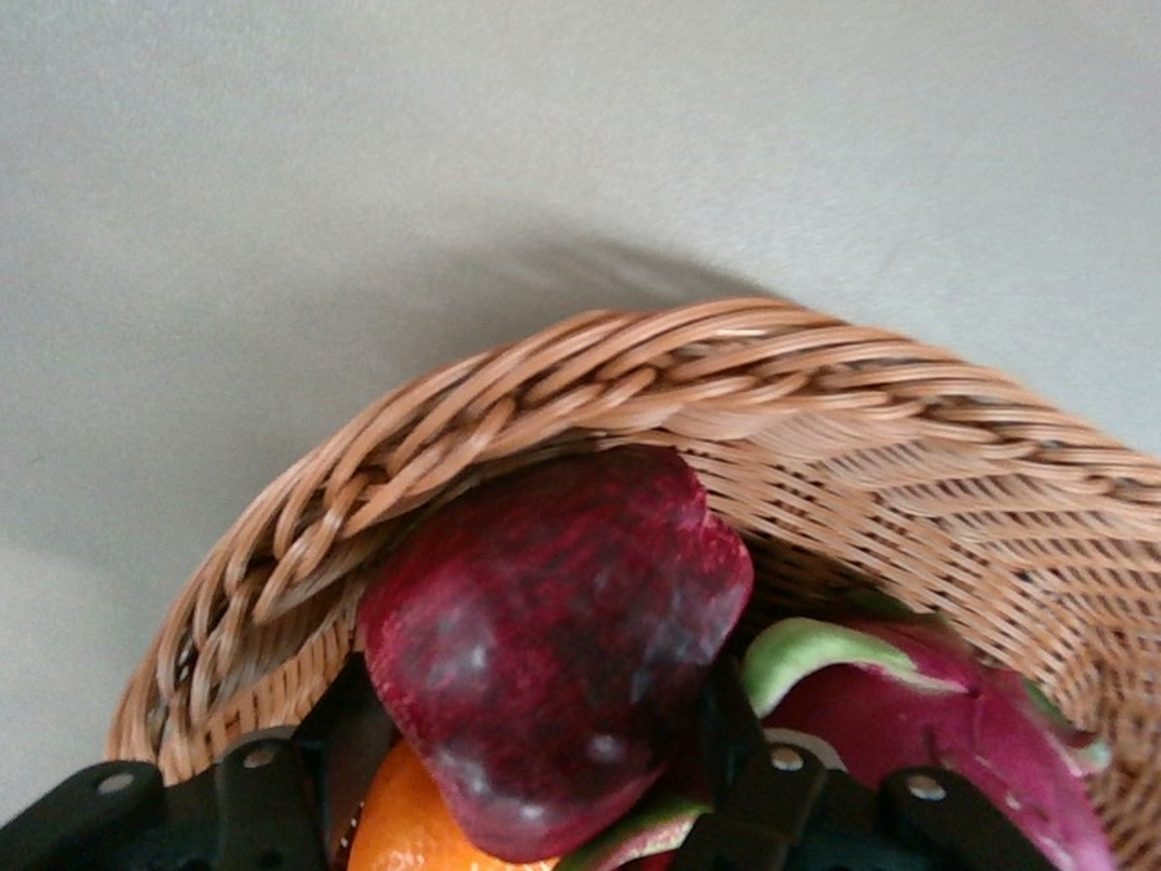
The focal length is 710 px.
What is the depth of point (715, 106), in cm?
17.0
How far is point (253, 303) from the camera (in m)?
0.17
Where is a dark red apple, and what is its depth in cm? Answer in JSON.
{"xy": [554, 636], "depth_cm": 12.3}
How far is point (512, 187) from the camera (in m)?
0.17
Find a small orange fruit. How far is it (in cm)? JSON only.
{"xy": [409, 833], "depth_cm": 15.8}
